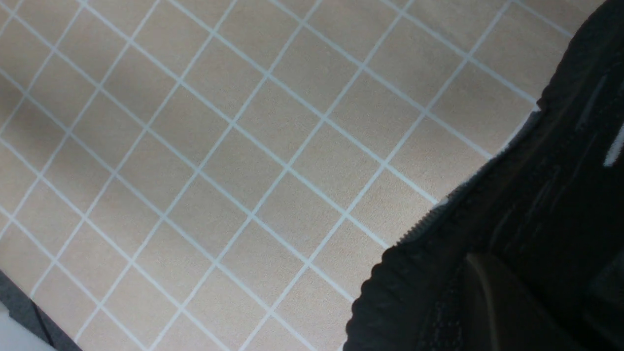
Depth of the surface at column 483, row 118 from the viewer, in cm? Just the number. 26.8
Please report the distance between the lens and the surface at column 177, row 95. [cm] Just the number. 32.9
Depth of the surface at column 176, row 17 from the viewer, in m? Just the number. 0.336
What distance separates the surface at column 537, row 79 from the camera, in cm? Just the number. 26.1
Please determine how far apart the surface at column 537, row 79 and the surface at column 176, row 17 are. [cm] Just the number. 25.1
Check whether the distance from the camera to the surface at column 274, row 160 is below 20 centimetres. No
